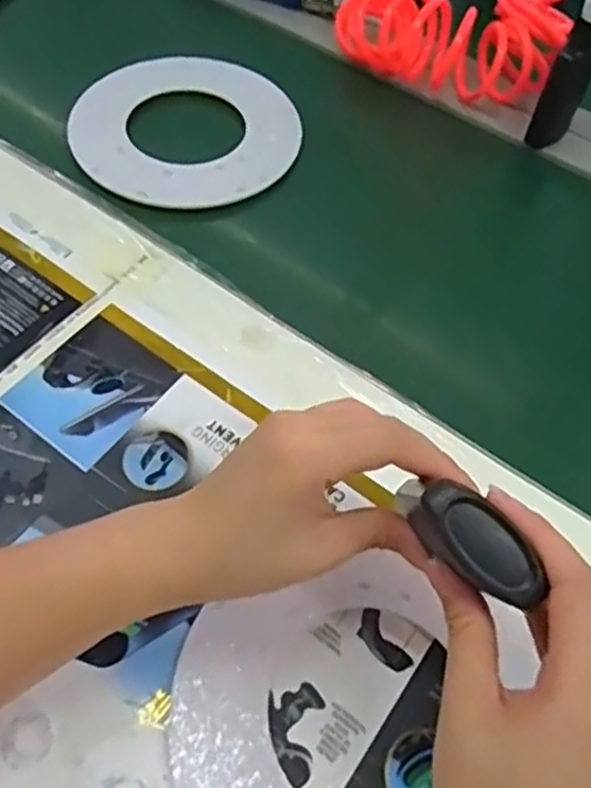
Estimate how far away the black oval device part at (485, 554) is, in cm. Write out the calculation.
Edge pixels: (418, 497), (547, 596)
True size ≈ 6.0 cm
Size in pixels = √((547 − 418)² + (596 − 497)²) = 163 px
Focal length ≈ 740 px
Distance = focal length × true size / size in pixels = 740 × 6.0 / 163 = 27.2 cm
